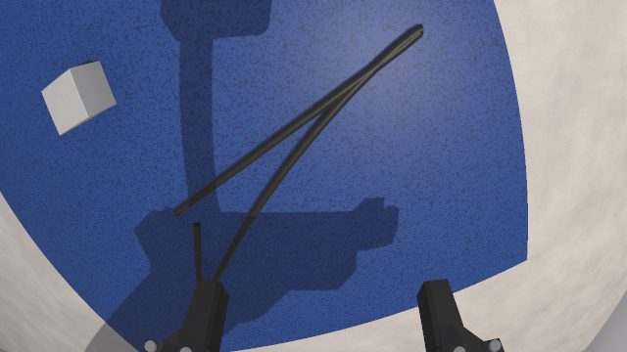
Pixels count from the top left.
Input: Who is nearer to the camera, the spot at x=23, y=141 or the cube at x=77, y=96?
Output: The nearer one is the cube at x=77, y=96.
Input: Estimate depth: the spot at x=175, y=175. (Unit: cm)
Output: The depth is 17.5 cm.
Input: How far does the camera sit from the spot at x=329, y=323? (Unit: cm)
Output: Approximately 23.4 cm.
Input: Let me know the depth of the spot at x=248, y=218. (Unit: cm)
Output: Its depth is about 18.2 cm.
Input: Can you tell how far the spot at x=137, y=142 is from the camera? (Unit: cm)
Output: Looks like 16.5 cm.
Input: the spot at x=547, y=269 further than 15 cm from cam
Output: Yes.
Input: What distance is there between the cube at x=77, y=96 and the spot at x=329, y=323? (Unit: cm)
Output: They're about 23.9 cm apart.
